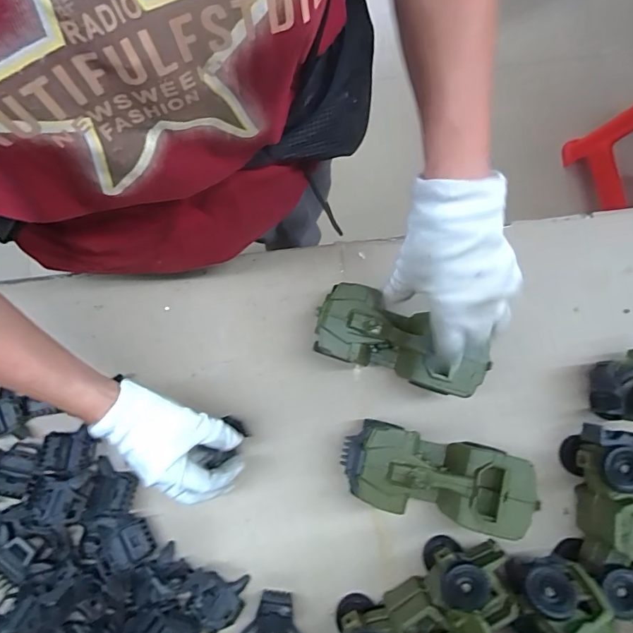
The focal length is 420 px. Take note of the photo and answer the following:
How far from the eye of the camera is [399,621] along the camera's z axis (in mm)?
405

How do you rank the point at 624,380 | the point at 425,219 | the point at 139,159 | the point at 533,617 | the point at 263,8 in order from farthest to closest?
the point at 624,380, the point at 533,617, the point at 425,219, the point at 139,159, the point at 263,8

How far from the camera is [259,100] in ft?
0.753

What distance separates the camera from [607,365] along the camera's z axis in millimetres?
447

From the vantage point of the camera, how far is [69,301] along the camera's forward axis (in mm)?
496

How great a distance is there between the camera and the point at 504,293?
0.337 m

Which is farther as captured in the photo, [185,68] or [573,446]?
[573,446]

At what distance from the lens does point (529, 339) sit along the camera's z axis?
1.684 feet

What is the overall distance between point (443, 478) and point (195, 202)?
348mm

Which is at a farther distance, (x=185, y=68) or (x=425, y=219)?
(x=425, y=219)

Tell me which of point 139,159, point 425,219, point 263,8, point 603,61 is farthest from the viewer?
point 603,61

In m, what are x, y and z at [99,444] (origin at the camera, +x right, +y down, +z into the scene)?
(-0.242, 0.142, 0.472)

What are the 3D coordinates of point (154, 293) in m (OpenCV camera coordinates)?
(-0.191, -0.027, 0.500)

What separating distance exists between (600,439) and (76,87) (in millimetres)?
520

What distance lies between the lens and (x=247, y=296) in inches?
19.92

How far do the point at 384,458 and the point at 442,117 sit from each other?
0.996 ft

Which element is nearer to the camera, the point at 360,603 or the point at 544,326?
the point at 360,603

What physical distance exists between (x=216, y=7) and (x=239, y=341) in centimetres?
36.6

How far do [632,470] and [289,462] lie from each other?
34.3cm

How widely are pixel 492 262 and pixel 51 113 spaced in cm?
29.1

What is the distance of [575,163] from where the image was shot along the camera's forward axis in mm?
1242

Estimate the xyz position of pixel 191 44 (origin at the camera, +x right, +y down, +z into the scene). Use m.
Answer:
(-0.053, -0.115, 0.181)

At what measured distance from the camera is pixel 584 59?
1.485m
